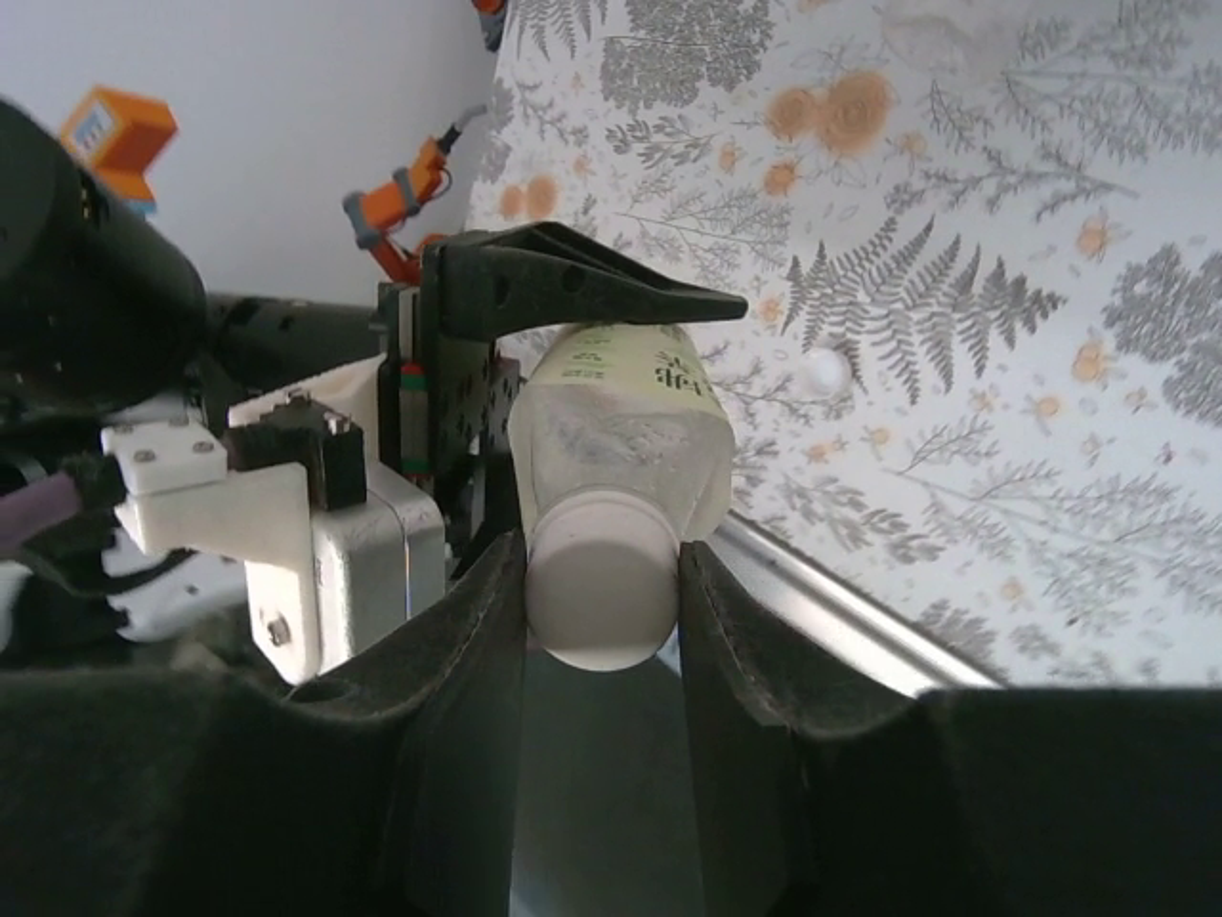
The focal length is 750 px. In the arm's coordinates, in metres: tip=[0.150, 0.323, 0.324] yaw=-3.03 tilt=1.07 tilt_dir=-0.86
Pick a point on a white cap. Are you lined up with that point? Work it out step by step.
White cap: pixel (604, 545)
Going straight down, the gripper lands at: (605, 552)
Offset right in the image ~ 0.010 m
Offset up in the image ~ 0.004 m
Image right, in the arm's axes = (cos(yaw), sin(yaw)) = (cos(-3.03), sin(-3.03)) = (-0.994, -0.111)
Image up, in the arm's axes = (-sin(yaw), cos(yaw)) = (0.111, -0.994)
Move = offset right * image right + offset up * image up = 0.010 * (-0.994, -0.111) + 0.004 * (0.111, -0.994) = (-0.009, -0.005) m
Target = tip + move = (0.150, 0.323) + (-0.009, -0.005) = (0.141, 0.318) m
Length of the move = sqrt((-0.009)**2 + (-0.005)**2) = 0.010 m
Lined up (within 0.02 m)? 0.010 < 0.02, so yes
